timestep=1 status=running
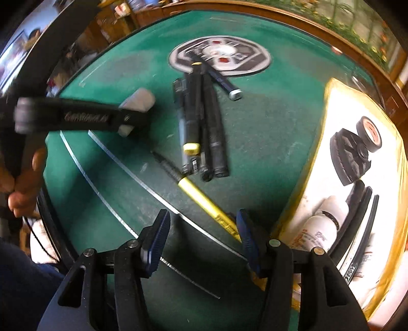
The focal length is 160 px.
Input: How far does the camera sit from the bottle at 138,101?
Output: About 6.2 inches
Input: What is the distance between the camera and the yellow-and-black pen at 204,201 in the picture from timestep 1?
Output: About 5.3 inches
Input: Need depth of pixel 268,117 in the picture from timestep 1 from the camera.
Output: About 6.6 inches
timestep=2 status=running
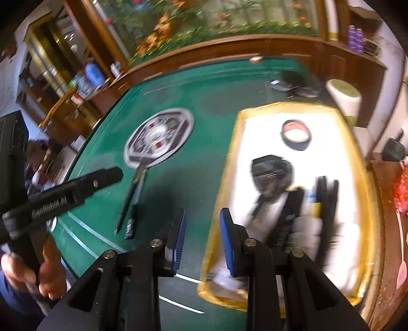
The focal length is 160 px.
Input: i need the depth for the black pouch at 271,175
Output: About 7.7 inches
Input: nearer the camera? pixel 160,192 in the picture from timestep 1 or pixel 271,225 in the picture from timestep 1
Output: Pixel 271,225 in the picture from timestep 1
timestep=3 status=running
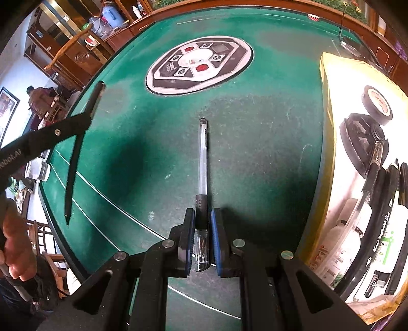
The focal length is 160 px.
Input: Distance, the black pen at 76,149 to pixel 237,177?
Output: About 6.1 inches
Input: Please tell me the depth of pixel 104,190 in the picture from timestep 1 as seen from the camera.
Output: About 6.0 inches
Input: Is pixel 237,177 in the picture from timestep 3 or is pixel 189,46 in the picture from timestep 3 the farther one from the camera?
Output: Pixel 189,46 in the picture from timestep 3
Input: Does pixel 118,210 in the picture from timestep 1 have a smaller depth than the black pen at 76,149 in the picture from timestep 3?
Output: No
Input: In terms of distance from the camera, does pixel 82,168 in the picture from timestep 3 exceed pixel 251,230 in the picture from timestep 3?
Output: Yes
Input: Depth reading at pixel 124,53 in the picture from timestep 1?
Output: About 11.4 inches
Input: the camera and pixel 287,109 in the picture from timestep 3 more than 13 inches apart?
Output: No
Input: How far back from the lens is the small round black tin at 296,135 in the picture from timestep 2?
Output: About 8.8 inches
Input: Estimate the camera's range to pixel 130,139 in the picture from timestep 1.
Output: About 6.8 inches
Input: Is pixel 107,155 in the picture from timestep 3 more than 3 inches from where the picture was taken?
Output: Yes
